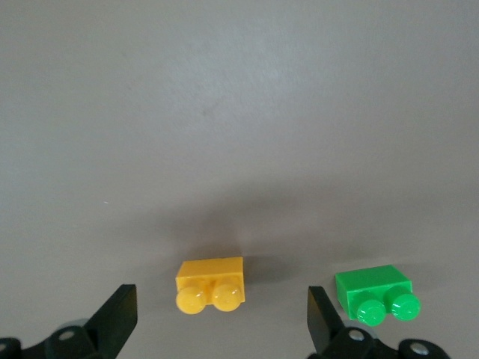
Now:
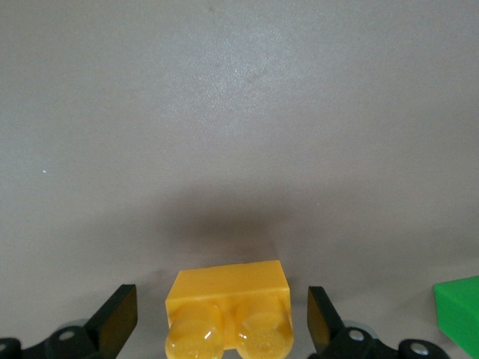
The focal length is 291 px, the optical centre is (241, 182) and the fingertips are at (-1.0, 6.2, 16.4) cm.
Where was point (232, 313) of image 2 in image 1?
[212, 284]
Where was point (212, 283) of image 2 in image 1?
[202, 269]
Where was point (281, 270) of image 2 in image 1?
[241, 262]
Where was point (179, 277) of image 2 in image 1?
[183, 264]
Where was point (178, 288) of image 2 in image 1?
[183, 271]
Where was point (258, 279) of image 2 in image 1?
[228, 267]
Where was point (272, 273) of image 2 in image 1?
[236, 264]
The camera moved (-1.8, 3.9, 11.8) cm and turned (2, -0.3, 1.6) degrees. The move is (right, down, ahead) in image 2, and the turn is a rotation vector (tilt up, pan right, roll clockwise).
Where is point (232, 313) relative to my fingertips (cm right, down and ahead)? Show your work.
In image 1: (212, 284)
Lens distortion: small
Corrected for the turn = (212, 284) rotated by (-2, 0.3, -1.6) degrees = (216, 296)
Disparity in y = 296 − 313 = -17 px
Pixels from centre = 296 − 182 = 114 px
Depth = (focal length × move down − pixels from centre × move ahead) ÷ disparity = (291 × 3.9 − 114 × 11.8) ÷ (-17) = (1134.9 − 1345.2) ÷ (-17) = -210.3 ÷ (-17) = 12.4 cm
Right of the camera = (x − centre x) × depth ÷ focal length = (232 − 241) × 12.4 ÷ 291 = -0.4 cm
Down from the camera = (y − centre y) × depth ÷ focal length = (313 − 182) × 12.4 ÷ 291 = 5.6 cm
From the fingertips = (right, down, depth) − fingertips = (-0.4, 5.6, 12.4) − (-1.0, 6.2, 16.4) = (0.6, -0.6, -4.0) cm
Between the fingers? maybe
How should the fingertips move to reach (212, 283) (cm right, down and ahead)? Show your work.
In image 1: (202, 269)
Lens distortion: small
Corrected for the turn = (202, 269) rotated by (-2, 0.3, -1.6) degrees = (206, 281)
Disparity in x = 206 − 212 = -6 px, too small to triangulate
Depth by eye ≈ 15.0 cm
Right of the camera = (x − centre x) × depth ÷ focal length = (212 − 241) × 15.0 ÷ 291 = -1.5 cm
Down from the camera = (y − centre y) × depth ÷ focal length = (283 − 182) × 15.0 ÷ 291 = 5.2 cm
From the fingertips = (right, down, depth) − fingertips = (-1.5, 5.2, 15.0) − (-1.0, 6.2, 16.4) = (-0.5, -1.0, -1.4) cm
Between the fingers? maybe
